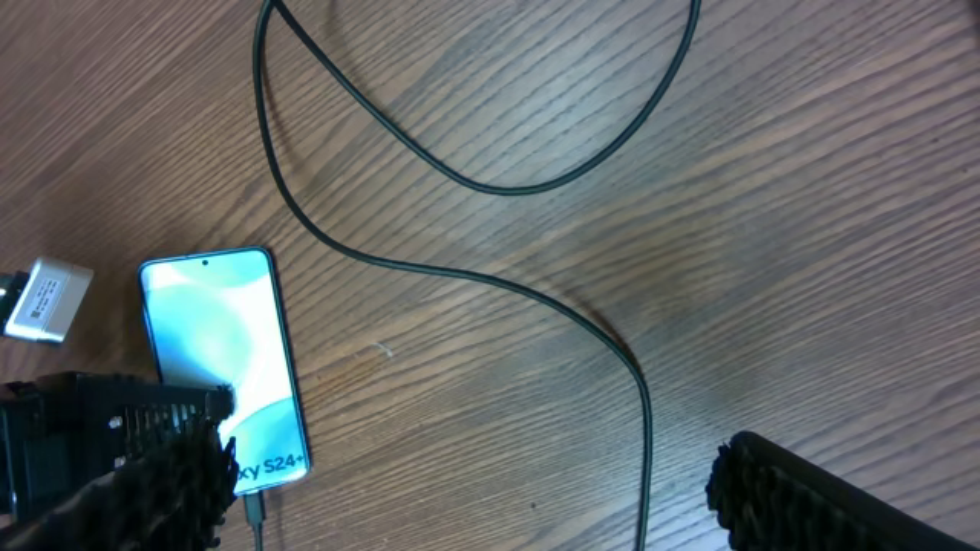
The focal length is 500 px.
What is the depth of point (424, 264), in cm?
30.3
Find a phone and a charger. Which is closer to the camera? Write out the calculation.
Phone: pixel (212, 305), depth: about 33.0 cm
Charger: pixel (42, 296), depth: about 25.1 cm
Compare the depths: 25.1 < 33.0
Closer to the camera: charger
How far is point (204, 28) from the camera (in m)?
0.312
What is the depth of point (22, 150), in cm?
35.8
